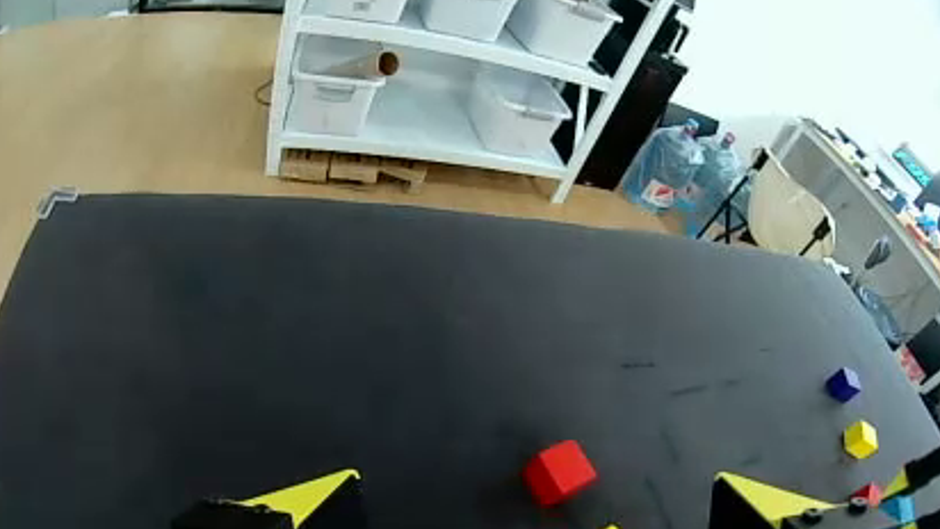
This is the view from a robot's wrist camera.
will need to grip the red cube at (562, 470), how wide is it
I need it in inches.

Just about 1.6 in.

